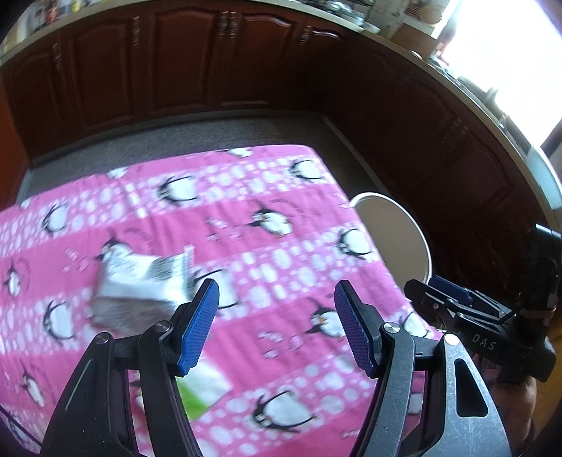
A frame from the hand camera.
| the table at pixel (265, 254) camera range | 25.0 centimeters |
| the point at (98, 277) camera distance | 17.5 centimeters |
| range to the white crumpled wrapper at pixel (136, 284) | 15.8 centimeters |
